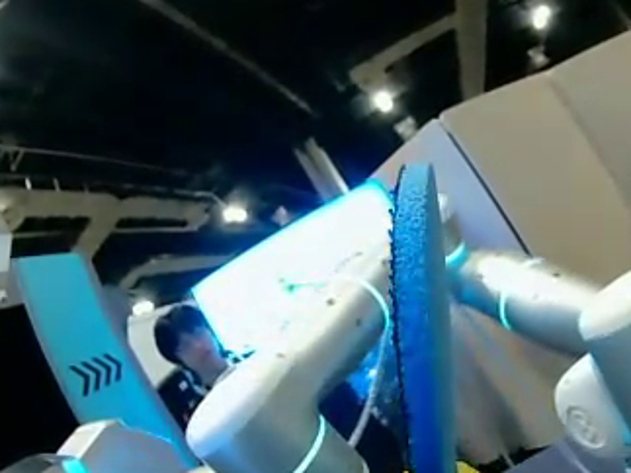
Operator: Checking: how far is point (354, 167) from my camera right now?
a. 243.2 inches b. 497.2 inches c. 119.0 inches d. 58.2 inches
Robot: a
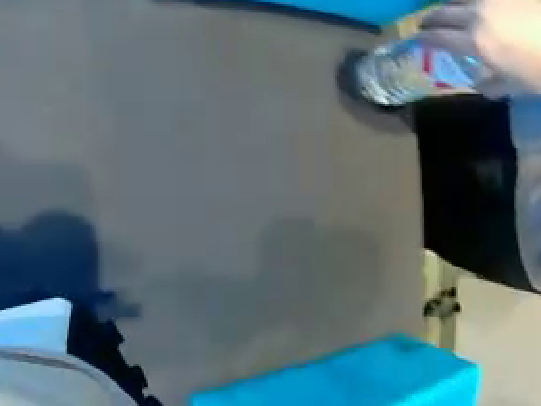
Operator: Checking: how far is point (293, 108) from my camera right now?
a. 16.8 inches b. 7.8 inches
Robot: a
